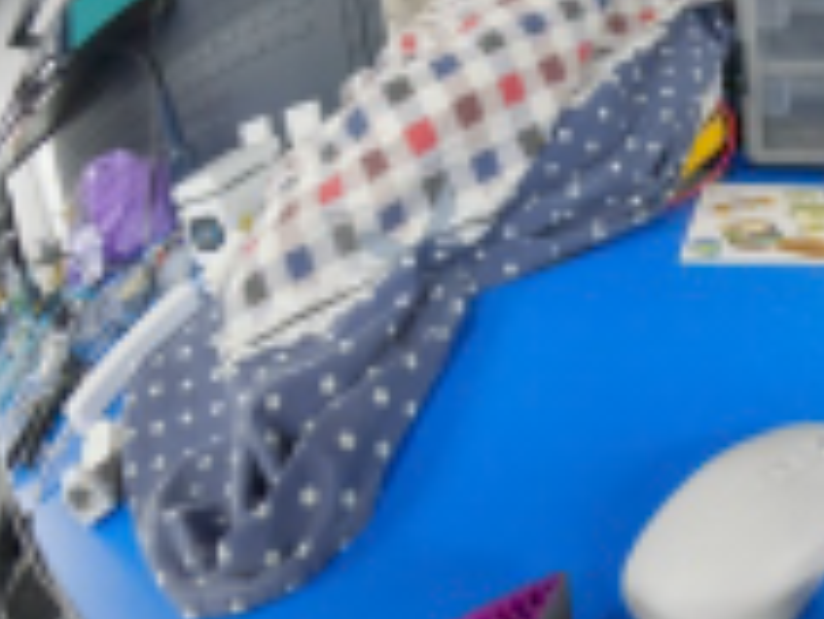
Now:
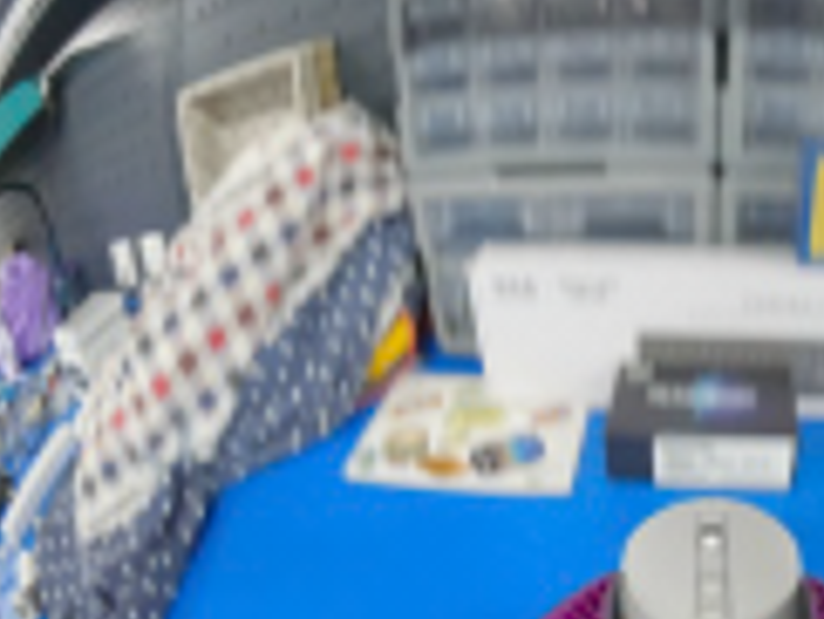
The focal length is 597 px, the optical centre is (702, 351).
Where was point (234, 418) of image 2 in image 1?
[519, 194]
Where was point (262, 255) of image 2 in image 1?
[574, 11]
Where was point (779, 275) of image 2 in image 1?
out of view
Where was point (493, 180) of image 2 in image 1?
out of view
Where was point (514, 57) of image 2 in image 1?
out of view
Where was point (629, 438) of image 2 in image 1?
out of view
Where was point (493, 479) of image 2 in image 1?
out of view
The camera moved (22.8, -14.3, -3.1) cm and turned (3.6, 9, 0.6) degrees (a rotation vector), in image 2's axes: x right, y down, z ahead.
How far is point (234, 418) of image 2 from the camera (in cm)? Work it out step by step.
Match in image 1: (519, 194)
Lens distortion: too large to triangulate
Depth ~ 40.3 cm
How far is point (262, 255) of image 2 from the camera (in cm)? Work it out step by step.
Match in image 1: (574, 11)
Lens distortion: too large to triangulate
Depth ~ 41.1 cm
